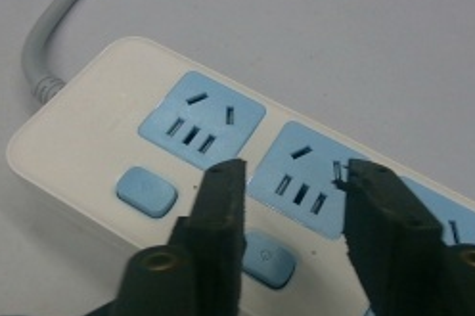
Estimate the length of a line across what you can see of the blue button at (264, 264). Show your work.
Real span ≈ 1.3 cm
Edges: (257, 279), (277, 239)
Apparent span = sqrt((277 - 257)^2 + (279 - 239)^2) = 45 px
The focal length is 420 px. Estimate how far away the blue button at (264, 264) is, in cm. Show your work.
Distance = focal length * real span / apparent span = 420 * 1.3 / 45 = 12.1 cm
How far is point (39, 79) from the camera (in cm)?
16.2
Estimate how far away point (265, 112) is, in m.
0.151
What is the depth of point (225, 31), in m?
0.210
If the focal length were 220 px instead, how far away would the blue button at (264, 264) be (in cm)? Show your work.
Distance = focal length * real span / apparent span = 220 * 1.3 / 45 = 6.4 cm
